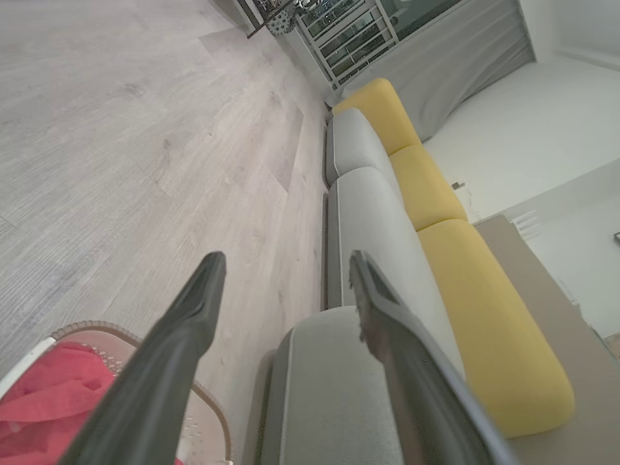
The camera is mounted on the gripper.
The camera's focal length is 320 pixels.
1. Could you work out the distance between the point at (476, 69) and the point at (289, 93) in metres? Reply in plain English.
About 2.42 meters.
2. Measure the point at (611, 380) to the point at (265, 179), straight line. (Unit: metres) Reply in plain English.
That's roughly 1.65 meters.
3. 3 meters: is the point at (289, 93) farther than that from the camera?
no
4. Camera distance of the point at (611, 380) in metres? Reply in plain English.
Close to 1.29 meters.
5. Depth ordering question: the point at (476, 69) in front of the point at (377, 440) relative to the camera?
no
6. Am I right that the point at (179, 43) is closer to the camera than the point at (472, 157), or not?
yes
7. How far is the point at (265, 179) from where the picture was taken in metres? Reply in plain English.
1.33 meters.
